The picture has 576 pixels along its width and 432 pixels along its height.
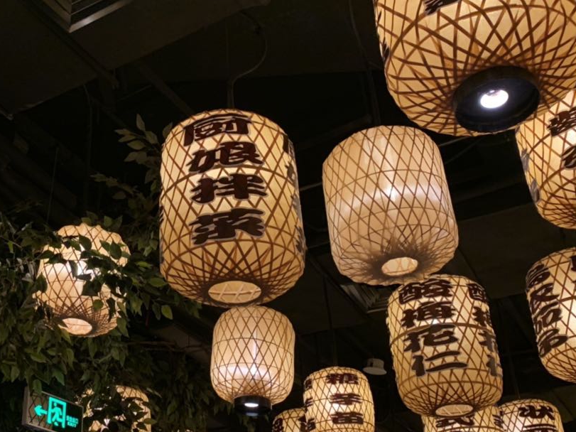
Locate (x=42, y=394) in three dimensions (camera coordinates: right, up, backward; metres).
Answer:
(-1.19, -0.87, -3.51)

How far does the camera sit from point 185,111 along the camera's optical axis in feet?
12.8

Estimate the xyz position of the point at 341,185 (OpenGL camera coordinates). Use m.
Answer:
(0.17, 0.09, -2.42)

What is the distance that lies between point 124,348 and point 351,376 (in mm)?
1319

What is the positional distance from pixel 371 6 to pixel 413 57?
1935 millimetres

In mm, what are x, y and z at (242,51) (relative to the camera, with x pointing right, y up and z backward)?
(-234, 829, -3824)

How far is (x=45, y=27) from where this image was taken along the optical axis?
2.76 metres

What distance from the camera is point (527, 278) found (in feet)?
10.7

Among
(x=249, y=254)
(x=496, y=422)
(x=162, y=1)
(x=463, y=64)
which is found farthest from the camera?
(x=496, y=422)

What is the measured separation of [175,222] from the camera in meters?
2.03

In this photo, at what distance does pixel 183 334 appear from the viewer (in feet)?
16.6

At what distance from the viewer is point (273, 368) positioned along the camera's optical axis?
3.37 meters

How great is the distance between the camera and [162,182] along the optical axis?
2.19 m

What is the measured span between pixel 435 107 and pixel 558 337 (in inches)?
66.2

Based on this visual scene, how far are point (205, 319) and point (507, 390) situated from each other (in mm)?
3178

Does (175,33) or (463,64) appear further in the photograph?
(175,33)

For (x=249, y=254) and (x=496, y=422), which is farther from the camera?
(x=496, y=422)

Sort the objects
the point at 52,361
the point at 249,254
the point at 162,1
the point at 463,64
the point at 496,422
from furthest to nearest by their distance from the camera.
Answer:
the point at 496,422
the point at 52,361
the point at 162,1
the point at 249,254
the point at 463,64

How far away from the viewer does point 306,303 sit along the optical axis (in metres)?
4.98

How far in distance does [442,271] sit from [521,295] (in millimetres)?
1828

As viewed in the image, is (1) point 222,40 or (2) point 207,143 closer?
(2) point 207,143

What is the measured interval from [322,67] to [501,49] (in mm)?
2432

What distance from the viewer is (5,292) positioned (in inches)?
122
